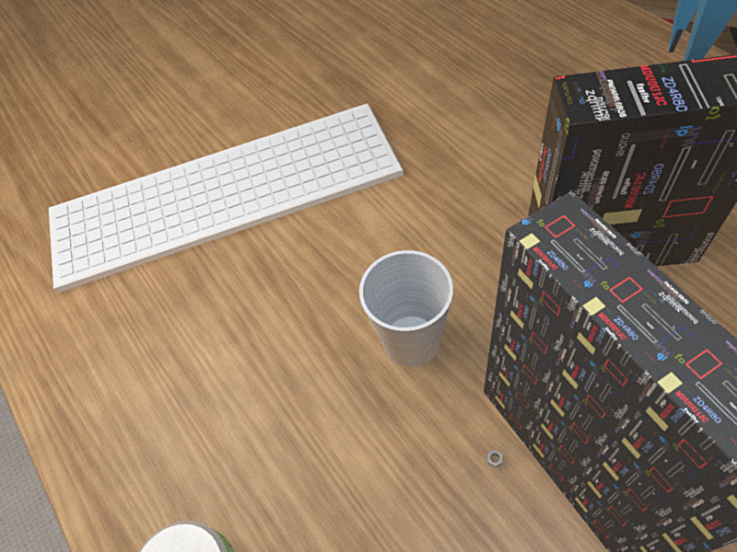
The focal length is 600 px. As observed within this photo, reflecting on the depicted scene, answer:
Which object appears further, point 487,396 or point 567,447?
point 487,396

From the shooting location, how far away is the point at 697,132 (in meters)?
0.477

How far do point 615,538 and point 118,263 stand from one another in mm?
583

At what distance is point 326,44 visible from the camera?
904mm

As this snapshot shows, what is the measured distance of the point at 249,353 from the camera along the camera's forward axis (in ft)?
2.103

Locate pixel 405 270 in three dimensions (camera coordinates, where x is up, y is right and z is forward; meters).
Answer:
(0.005, 0.036, 0.581)

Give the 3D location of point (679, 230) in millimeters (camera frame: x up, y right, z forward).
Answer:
(44, 303, 588)

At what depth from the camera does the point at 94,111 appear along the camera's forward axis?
0.880 metres

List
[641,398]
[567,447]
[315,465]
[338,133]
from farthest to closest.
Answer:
[338,133] > [315,465] > [567,447] > [641,398]

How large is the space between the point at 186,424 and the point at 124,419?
0.220 ft

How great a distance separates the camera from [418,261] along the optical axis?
56.7 centimetres

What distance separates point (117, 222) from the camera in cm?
74.2

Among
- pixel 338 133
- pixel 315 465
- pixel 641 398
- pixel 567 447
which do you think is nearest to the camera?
pixel 641 398

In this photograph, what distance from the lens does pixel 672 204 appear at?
55.3 centimetres

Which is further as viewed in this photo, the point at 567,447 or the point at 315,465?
the point at 315,465

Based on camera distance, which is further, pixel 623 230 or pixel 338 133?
pixel 338 133

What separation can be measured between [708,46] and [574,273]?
0.395m

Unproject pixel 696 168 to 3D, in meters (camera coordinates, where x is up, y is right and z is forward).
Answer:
(0.091, 0.279, 0.513)

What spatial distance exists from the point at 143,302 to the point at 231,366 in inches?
5.62

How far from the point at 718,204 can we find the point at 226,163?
553mm

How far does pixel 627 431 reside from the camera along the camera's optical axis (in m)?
0.360

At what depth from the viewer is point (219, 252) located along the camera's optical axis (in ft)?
2.353

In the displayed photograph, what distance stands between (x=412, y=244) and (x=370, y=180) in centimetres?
10.2
